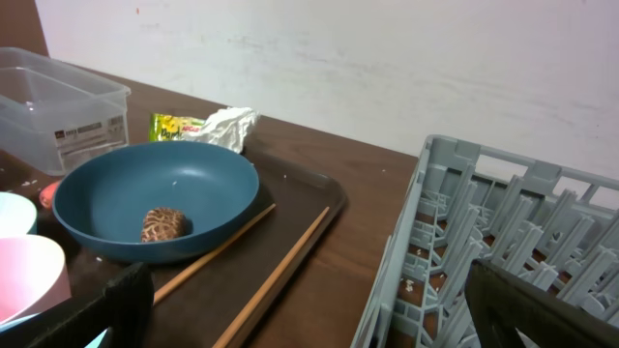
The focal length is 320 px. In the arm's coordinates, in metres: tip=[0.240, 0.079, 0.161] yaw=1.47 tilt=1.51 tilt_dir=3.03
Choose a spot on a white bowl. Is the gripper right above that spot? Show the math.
White bowl: at (17, 209)
Where the gripper would land: below the image
Offset right in the image ≈ -0.255 m
Offset up in the image ≈ 0.166 m
Image right, in the arm's axes = (cos(yaw), sin(yaw)) = (cos(1.47), sin(1.47)) = (0.101, 0.995)
Image up, in the arm's axes = (-sin(yaw), cos(yaw)) = (-0.995, 0.101)
Move = offset right × image right + offset up × image up = -0.255 × (0.101, 0.995) + 0.166 × (-0.995, 0.101) = (-0.191, -0.237) m
Goal = tip + move = (0.240, 0.079) + (-0.191, -0.237) = (0.049, -0.158) m
Length of the move = √((-0.191)² + (-0.237)²) = 0.304 m
Lined up (within 0.02 m)? 0.304 ≥ 0.02, so no
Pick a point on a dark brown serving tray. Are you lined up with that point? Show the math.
Dark brown serving tray: at (194, 314)
Where the gripper would land: below the image
Offset right in the image ≈ -0.079 m
Offset up in the image ≈ 0.107 m
Image right, in the arm's axes = (cos(yaw), sin(yaw)) = (cos(1.47), sin(1.47)) = (0.101, 0.995)
Image up, in the arm's axes = (-sin(yaw), cos(yaw)) = (-0.995, 0.101)
Move = offset right × image right + offset up × image up = -0.079 × (0.101, 0.995) + 0.107 × (-0.995, 0.101) = (-0.114, -0.068) m
Goal = tip + move = (0.240, 0.079) + (-0.114, -0.068) = (0.126, 0.011) m
Length of the move = √((-0.114)² + (-0.068)²) = 0.133 m
Lined up (within 0.02 m)? 0.133 ≥ 0.02, so no
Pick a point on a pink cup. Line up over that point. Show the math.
Pink cup: at (22, 270)
Where the gripper would land: below the image
Offset right in the image ≈ -0.180 m
Offset up in the image ≈ 0.084 m
Image right, in the arm's axes = (cos(yaw), sin(yaw)) = (cos(1.47), sin(1.47)) = (0.101, 0.995)
Image up, in the arm's axes = (-sin(yaw), cos(yaw)) = (-0.995, 0.101)
Move = offset right × image right + offset up × image up = -0.180 × (0.101, 0.995) + 0.084 × (-0.995, 0.101) = (-0.102, -0.171) m
Goal = tip + move = (0.240, 0.079) + (-0.102, -0.171) = (0.138, -0.092) m
Length of the move = √((-0.102)² + (-0.171)²) = 0.199 m
Lined up before the move (within 0.02 m)? 0.199 ≥ 0.02, so no
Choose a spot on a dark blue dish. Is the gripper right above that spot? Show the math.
Dark blue dish: at (194, 178)
Where the gripper would land: below the image
Offset right in the image ≈ -0.139 m
Offset up in the image ≈ 0.301 m
Image right, in the arm's axes = (cos(yaw), sin(yaw)) = (cos(1.47), sin(1.47)) = (0.101, 0.995)
Image up, in the arm's axes = (-sin(yaw), cos(yaw)) = (-0.995, 0.101)
Move = offset right × image right + offset up × image up = -0.139 × (0.101, 0.995) + 0.301 × (-0.995, 0.101) = (-0.314, -0.108) m
Goal = tip + move = (0.240, 0.079) + (-0.314, -0.108) = (-0.074, -0.029) m
Length of the move = √((-0.314)² + (-0.108)²) = 0.332 m
Lined up (within 0.02 m)? 0.332 ≥ 0.02, so no
